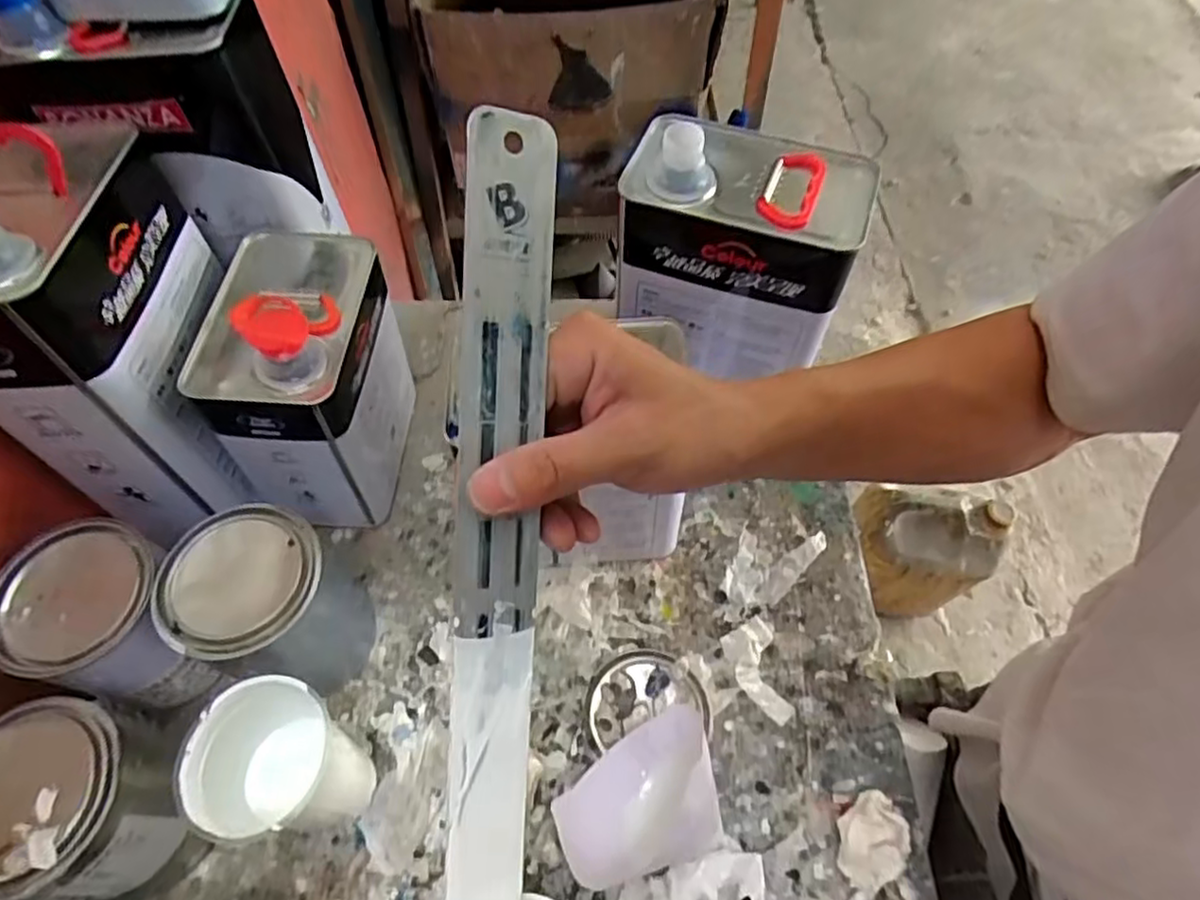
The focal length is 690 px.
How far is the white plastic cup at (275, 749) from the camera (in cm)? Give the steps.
Opposite edges: (175, 771), (375, 770)
Actual span ≈ 12.9 cm
Span in pixels = √((375 − 175)² + (771 − 770)²) = 200 px
Distance = focal length × actual span ÷ span in pixels = 690 × 12.9 ÷ 200 = 44.5 cm
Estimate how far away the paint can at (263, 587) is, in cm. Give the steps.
Opposite edges: (150, 601), (372, 603)
Actual span ≈ 16.2 cm
Span in pixels = √((372 − 150)² + (603 − 601)²) = 222 px
Distance = focal length × actual span ÷ span in pixels = 690 × 16.2 ÷ 222 = 50.4 cm
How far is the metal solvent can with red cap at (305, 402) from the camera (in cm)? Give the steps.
Opposite edges: (314, 233), (314, 525)
Actual span ≈ 23.7 cm
Span in pixels = 525 − 233 = 292 px
Distance = focal length × actual span ÷ span in pixels = 690 × 23.7 ÷ 292 = 56.0 cm
